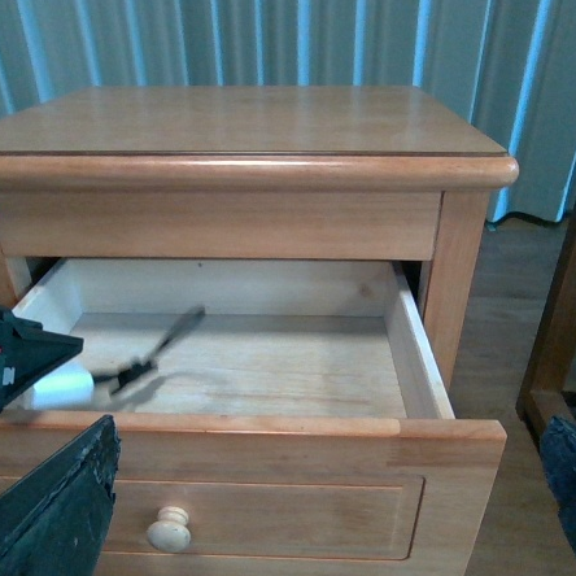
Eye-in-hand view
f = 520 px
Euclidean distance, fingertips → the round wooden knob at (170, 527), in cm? 22.7 centimetres
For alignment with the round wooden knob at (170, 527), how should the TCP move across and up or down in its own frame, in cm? left 7.0 centimetres, then down 18.2 centimetres
